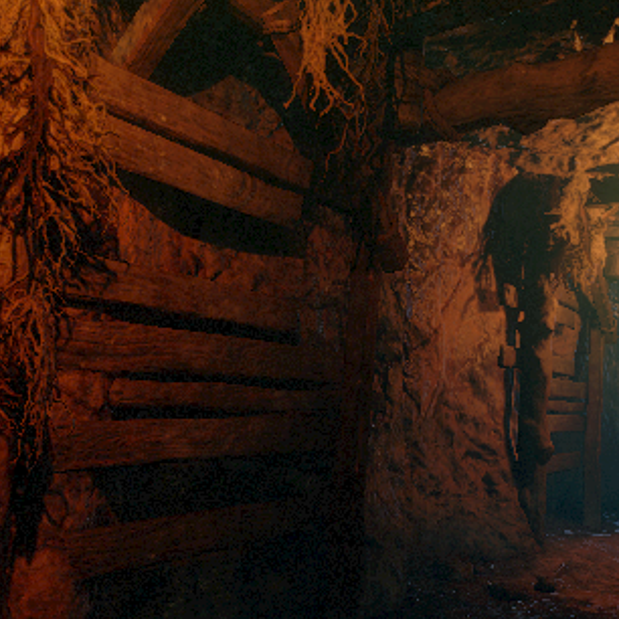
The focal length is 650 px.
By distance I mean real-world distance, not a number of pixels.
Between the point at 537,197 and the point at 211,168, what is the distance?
4940 mm

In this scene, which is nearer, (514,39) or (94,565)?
(94,565)

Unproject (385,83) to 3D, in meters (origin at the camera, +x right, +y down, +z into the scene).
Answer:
(0.54, -1.58, 4.56)

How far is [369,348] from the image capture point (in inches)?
180

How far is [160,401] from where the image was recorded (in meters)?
3.53

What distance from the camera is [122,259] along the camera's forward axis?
3486 millimetres

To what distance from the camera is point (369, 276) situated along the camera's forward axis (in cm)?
464

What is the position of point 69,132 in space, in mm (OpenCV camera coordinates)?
(-950, -705, 2648)

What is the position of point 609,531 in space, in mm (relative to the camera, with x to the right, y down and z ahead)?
(4136, 3042, 8633)

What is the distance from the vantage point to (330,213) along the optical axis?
17.0ft

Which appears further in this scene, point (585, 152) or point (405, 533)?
point (585, 152)

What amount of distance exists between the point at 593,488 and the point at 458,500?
11.2 feet

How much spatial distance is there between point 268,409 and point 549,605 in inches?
120

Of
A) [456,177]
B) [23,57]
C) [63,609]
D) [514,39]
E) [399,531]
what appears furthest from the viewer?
[456,177]

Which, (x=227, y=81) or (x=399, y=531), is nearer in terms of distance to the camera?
(x=227, y=81)

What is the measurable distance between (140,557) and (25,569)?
0.64m

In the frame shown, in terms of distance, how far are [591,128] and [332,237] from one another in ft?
10.2

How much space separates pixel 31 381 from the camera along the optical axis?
243 cm

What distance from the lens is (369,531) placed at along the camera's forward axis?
5.41 metres

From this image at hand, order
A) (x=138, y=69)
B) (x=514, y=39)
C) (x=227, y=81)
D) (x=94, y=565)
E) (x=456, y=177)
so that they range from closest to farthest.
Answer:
(x=94, y=565) → (x=138, y=69) → (x=227, y=81) → (x=514, y=39) → (x=456, y=177)

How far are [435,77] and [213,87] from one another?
60.5 inches

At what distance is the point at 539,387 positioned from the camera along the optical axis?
7.31m

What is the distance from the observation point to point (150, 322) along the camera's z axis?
3749 millimetres
